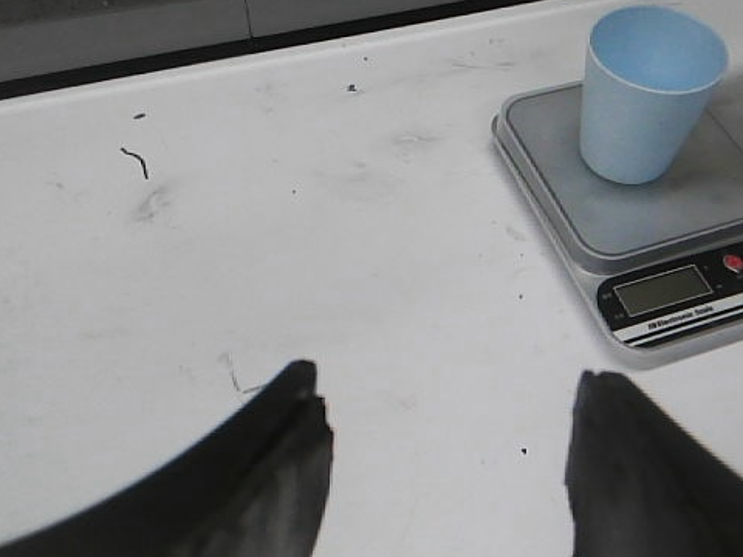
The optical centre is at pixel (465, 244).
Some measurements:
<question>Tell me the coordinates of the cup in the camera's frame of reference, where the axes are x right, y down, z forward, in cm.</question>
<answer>(11.1, -10.7, 44.5)</answer>
